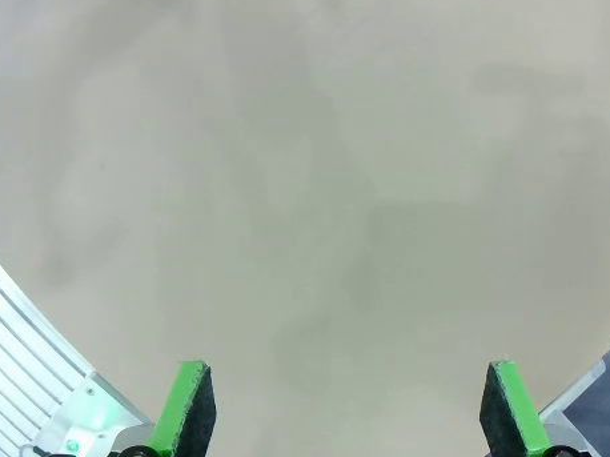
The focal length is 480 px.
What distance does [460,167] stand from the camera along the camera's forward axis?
336 mm

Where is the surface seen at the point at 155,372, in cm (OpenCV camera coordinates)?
(-11.9, 11.0, 35.5)

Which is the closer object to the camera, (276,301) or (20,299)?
(276,301)

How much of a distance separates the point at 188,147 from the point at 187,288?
0.331 ft

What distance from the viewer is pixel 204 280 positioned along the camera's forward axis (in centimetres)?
34.3

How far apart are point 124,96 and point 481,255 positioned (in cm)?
28.6

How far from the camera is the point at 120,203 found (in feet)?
1.076

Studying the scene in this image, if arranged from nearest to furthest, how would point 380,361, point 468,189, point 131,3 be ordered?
point 131,3, point 468,189, point 380,361

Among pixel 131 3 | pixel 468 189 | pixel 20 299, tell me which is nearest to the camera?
pixel 131 3

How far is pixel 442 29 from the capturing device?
314mm

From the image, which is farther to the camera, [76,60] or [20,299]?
[20,299]

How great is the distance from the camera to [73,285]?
13.30 inches

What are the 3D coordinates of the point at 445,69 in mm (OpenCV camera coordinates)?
(97, -114, 321)

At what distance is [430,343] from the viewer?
1.191ft

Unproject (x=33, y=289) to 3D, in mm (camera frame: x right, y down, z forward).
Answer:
(-214, 44, 337)

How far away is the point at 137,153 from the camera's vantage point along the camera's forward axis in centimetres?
32.2

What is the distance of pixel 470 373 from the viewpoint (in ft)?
1.220

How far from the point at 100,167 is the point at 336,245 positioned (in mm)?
178

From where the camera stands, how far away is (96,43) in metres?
0.304

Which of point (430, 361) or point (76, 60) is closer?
point (76, 60)

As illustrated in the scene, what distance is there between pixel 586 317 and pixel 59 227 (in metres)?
0.439

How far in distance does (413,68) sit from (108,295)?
0.902 feet

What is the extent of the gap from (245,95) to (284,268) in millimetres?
124
